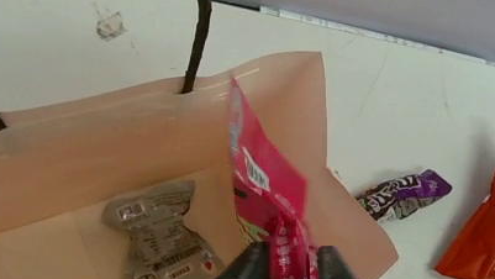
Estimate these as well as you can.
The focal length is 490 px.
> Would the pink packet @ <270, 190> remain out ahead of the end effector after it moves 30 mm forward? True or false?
false
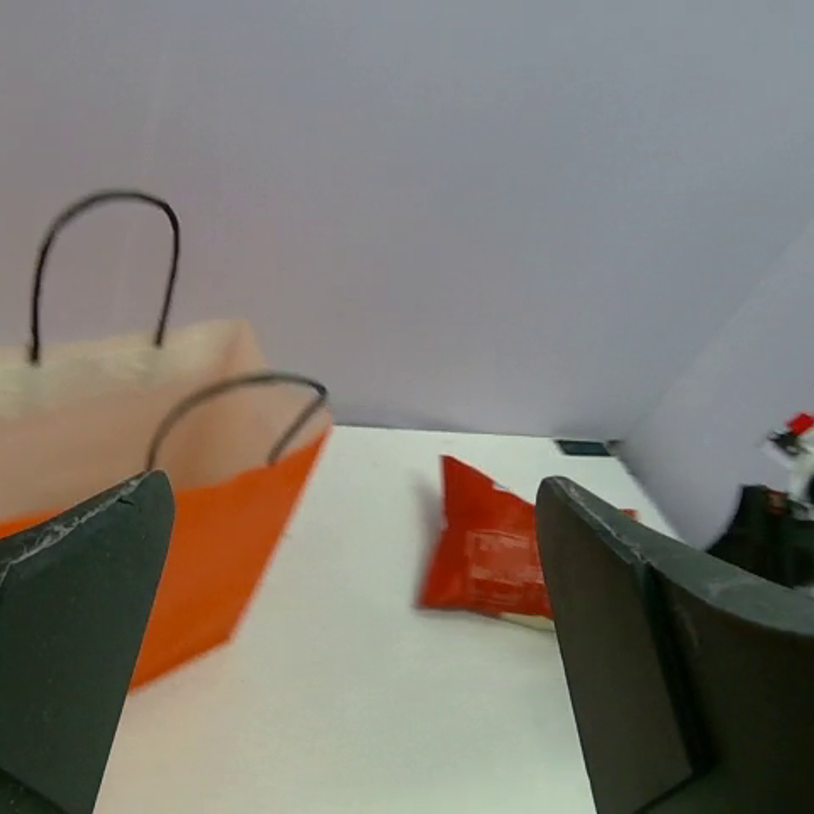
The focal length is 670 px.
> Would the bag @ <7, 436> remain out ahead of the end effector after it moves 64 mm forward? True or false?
true
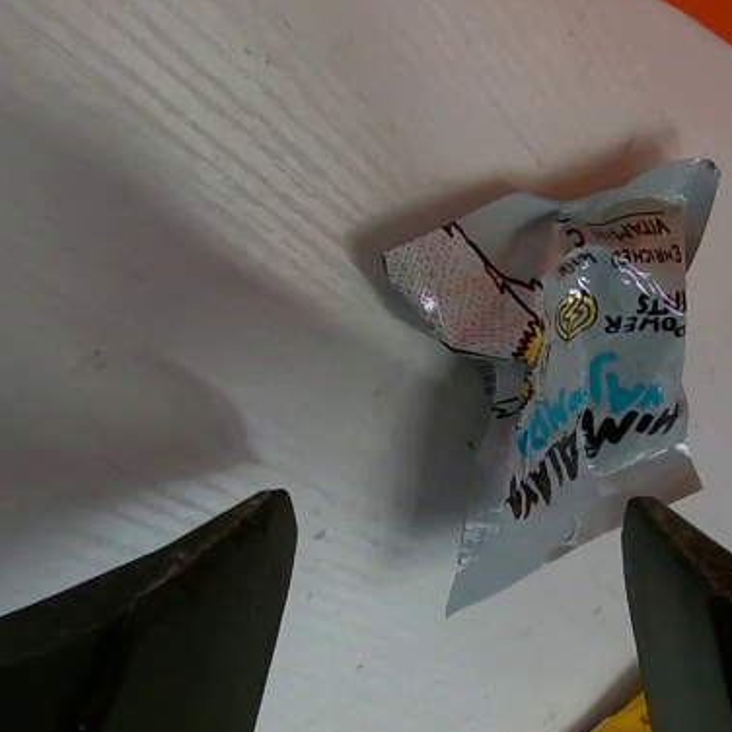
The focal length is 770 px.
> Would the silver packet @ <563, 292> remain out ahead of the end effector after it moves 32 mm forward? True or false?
true
